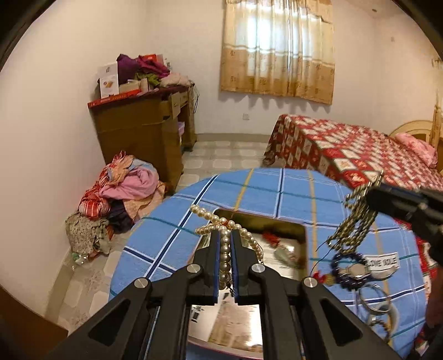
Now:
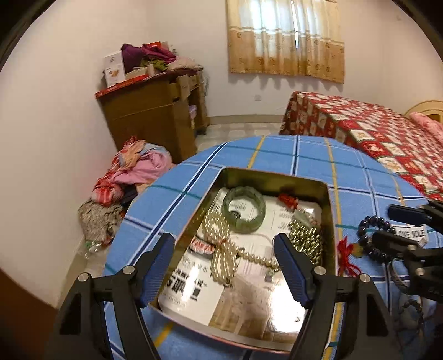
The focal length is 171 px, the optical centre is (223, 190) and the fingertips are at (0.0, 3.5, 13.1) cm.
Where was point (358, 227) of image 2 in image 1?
[332, 260]
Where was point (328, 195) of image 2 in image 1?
[306, 234]
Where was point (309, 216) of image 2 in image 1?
[288, 252]
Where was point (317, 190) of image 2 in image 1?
[296, 230]
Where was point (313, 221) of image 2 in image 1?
[291, 257]
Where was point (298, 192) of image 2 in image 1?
[280, 229]
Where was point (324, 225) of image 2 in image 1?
[301, 259]
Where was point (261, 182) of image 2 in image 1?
[247, 220]
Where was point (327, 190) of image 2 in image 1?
[305, 231]
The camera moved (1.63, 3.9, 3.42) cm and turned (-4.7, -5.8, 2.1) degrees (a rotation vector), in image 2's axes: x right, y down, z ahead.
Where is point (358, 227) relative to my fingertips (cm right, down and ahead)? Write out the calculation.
In image 1: (332, 260)
Lens distortion: too large to triangulate
Depth ≈ 18.4 cm
Right of the camera ≈ 19.4 cm
Down from the camera ≈ 5.3 cm
From the fingertips = (right, down, depth) − fingertips = (19.4, 5.3, 18.4) − (0.0, 3.5, 13.1) = (19.4, 1.8, 5.3) cm
Is that point where the fingertips would close? no
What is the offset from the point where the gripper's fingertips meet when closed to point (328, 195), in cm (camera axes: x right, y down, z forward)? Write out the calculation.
In image 1: (306, 234)
Lens distortion: too large to triangulate
Depth ≈ 18.0 cm
Right of the camera ≈ 12.8 cm
Down from the camera ≈ 0.5 cm
From the fingertips = (right, down, depth) − fingertips = (12.8, 0.5, 18.0) − (0.0, 3.5, 13.1) = (12.8, -3.0, 4.9) cm
Is that point where the fingertips would close? no
